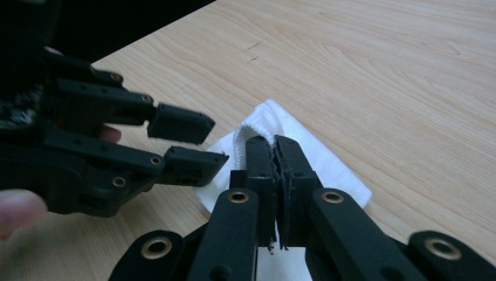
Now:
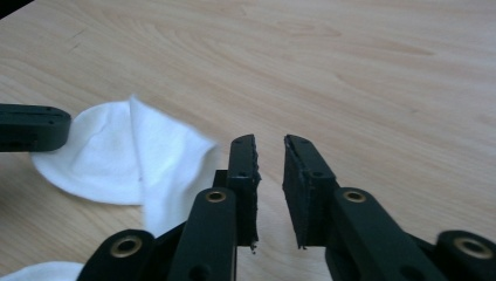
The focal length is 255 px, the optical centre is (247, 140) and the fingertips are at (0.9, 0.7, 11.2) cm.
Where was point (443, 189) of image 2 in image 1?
out of view
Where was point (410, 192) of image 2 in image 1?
out of view
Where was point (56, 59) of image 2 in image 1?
[236, 69]
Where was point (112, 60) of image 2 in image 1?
[300, 80]
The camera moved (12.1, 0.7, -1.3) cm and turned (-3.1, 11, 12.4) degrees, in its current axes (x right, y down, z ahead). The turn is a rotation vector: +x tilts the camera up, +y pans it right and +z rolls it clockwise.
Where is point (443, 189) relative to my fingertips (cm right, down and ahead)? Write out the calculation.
Match in image 1: out of view, so can't triangulate
Depth ≈ 13.4 cm
Right of the camera = (x - centre x) * depth / focal length = (443 - 247) * 13.4 / 255 = 10.3 cm
Down from the camera = (y - centre y) * depth / focal length = (189 - 140) * 13.4 / 255 = 2.6 cm
From the fingertips = (right, down, depth) - fingertips = (10.3, 2.6, 13.4) - (0.9, 0.7, 11.2) = (9.4, 1.9, 2.2) cm
Between the fingers? no
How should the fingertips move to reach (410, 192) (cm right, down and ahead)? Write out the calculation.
Match in image 1: out of view, so can't triangulate
Depth ≈ 13.5 cm
Right of the camera = (x - centre x) * depth / focal length = (410 - 247) * 13.5 / 255 = 8.6 cm
Down from the camera = (y - centre y) * depth / focal length = (192 - 140) * 13.5 / 255 = 2.8 cm
From the fingertips = (right, down, depth) - fingertips = (8.6, 2.8, 13.5) - (0.9, 0.7, 11.2) = (7.7, 2.1, 2.3) cm
Between the fingers? no
